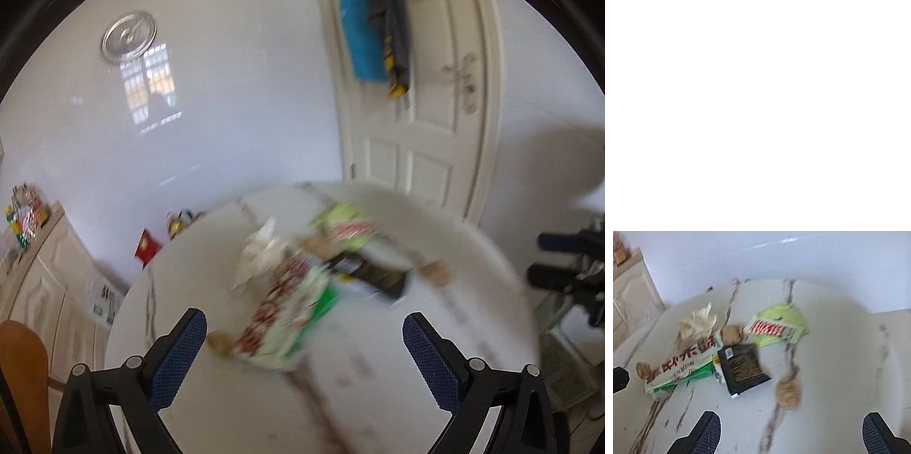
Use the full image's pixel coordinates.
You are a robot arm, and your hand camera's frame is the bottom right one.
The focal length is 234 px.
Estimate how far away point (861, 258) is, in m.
1.163
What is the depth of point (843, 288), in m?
1.292
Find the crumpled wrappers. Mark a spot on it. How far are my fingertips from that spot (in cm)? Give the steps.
Where the fingertips would meet: at (792, 420), depth ≈ 12.9 cm
Crumpled wrappers: at (732, 354), depth ≈ 28.0 cm
Ahead = object depth - fingertip depth = 28.0 - 12.9 = 15.1 cm
Right of the fingertips ≈ -7.2 cm
Down from the fingertips ≈ -3.9 cm
Straight-line distance = sqrt(ahead^2 + right^2 + down^2) = sqrt(15.1^2 + (-7.2)^2 + (-3.9)^2) = 17.2 cm
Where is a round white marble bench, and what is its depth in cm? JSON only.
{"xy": [811, 452], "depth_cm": 17.8}
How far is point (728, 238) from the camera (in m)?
1.087
